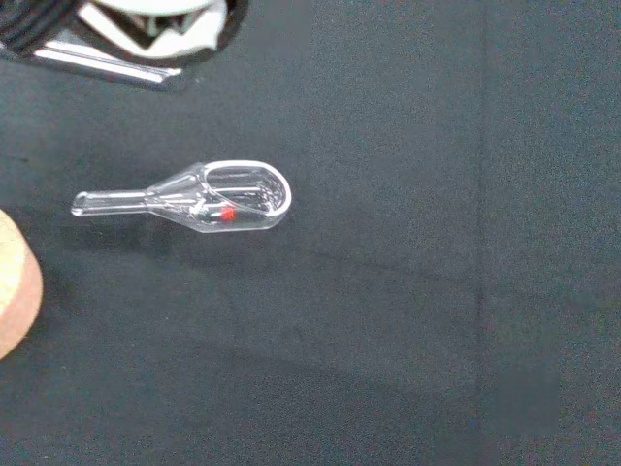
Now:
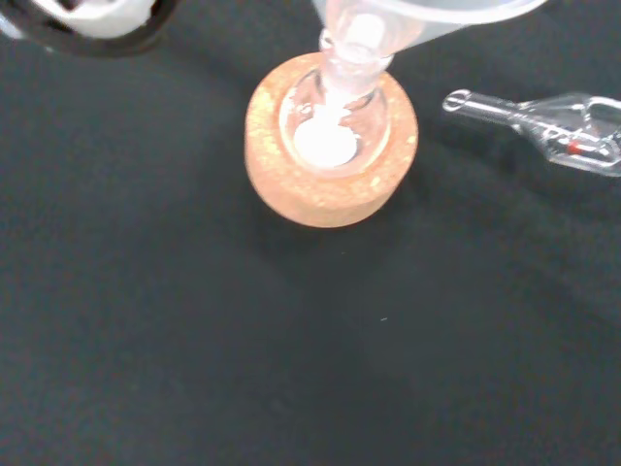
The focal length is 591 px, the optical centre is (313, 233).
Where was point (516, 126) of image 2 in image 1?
[152, 210]
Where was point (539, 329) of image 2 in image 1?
[226, 406]
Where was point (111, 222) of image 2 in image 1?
out of view
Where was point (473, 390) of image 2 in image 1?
out of view
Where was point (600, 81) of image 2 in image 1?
[242, 143]
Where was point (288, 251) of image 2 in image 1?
out of view
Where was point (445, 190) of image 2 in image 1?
[98, 296]
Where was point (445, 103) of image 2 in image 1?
[72, 209]
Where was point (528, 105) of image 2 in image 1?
[154, 188]
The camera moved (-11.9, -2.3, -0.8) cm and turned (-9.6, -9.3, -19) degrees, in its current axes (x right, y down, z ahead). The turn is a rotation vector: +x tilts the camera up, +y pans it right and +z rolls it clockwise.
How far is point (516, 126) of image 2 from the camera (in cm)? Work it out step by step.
Match in image 1: (152, 210)
Lens distortion: small
Corrected for the turn = (152, 210) rotated by (9.6, 9.3, 19) degrees = (279, 77)
Shift in x = 279 - 516 = -237 px
Pixels from centre = 279 - 313 = -34 px
Depth = (focal length · move right - pixels from centre · move ahead) / shift = (591 · (-11.9) - (-34) · (-0.8)) / (-237) = (-7032.9 - 27.2) / (-237) = -7060.1 / (-237) = 29.8 cm
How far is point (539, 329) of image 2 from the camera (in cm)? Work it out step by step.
Match in image 1: (226, 406)
Lens distortion: small
Corrected for the turn = (226, 406) rotated by (9.6, 9.3, 19) degrees = (289, 282)
Shift in x = 289 - 539 = -250 px
Pixels from centre = 289 - 313 = -24 px
Depth = (focal length · move right - pixels from centre · move ahead) / shift = (591 · (-11.9) - (-24) · (-0.8)) / (-250) = (-7032.9 - 19.2) / (-250) = -7052.1 / (-250) = 28.2 cm
